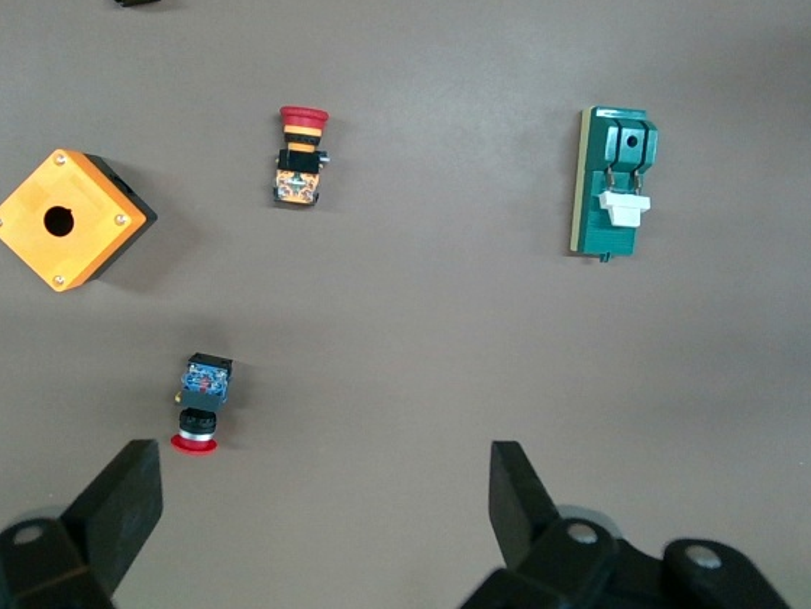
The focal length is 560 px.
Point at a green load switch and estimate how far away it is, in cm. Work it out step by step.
Position in the image: (617, 137)
Opposite edges: (607, 260), (621, 109)
Span in pixels = sqrt((621 - 607)**2 + (260 - 109)**2) = 152 px
Actual span ~ 12.3 cm
Distance from the camera = focal length * actual span / span in pixels = 560 * 12.3 / 152 = 45.3 cm
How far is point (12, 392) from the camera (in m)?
0.474
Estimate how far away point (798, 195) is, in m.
0.491
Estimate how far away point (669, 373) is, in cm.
50.5
